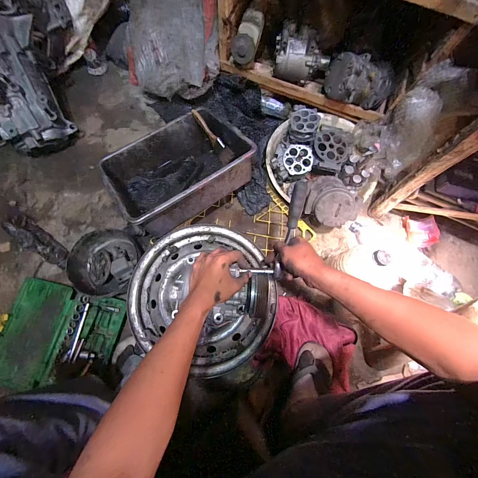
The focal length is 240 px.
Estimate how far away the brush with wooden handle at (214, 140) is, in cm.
79.2
